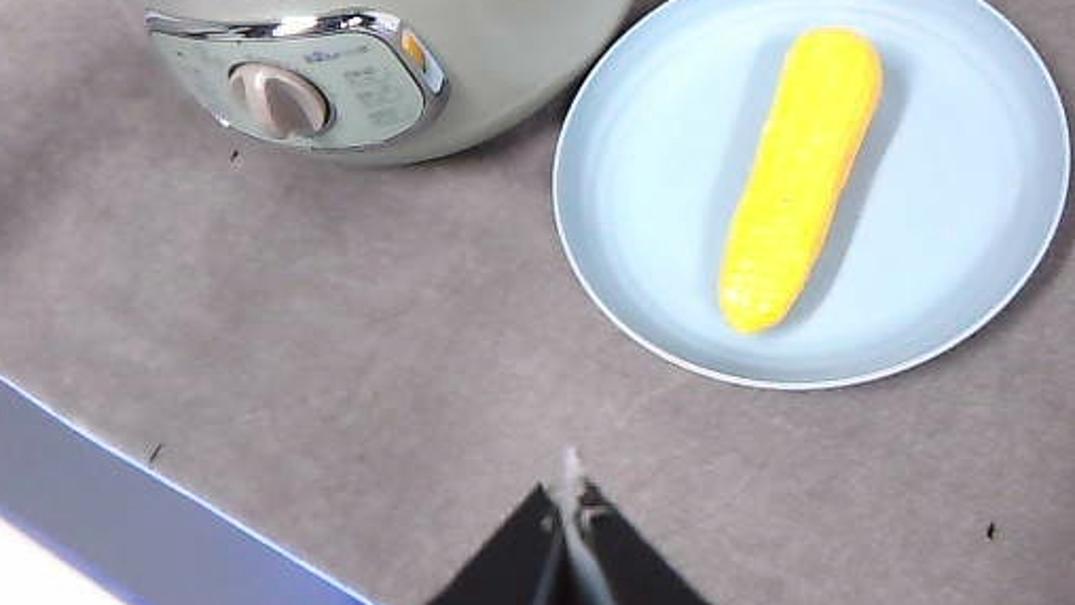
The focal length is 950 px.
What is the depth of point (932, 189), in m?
0.385
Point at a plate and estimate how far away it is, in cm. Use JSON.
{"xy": [972, 70], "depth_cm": 39.6}
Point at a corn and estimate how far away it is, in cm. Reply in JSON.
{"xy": [800, 178], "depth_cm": 36.3}
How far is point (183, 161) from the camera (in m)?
0.499
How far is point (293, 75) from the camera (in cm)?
37.6
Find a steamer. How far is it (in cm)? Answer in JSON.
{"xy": [508, 7], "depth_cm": 37.6}
